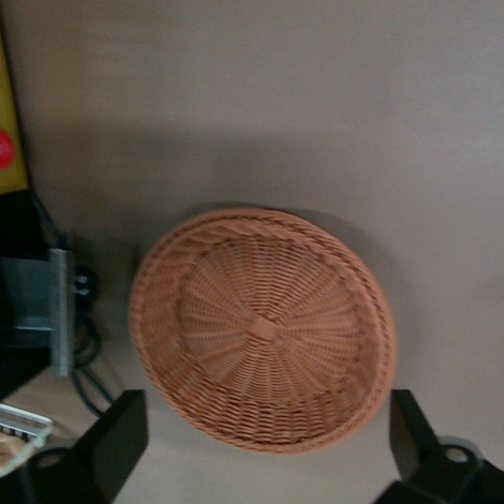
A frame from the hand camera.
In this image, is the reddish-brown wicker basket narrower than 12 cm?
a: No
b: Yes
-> a
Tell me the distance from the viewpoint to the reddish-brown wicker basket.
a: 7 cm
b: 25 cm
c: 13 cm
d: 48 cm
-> d
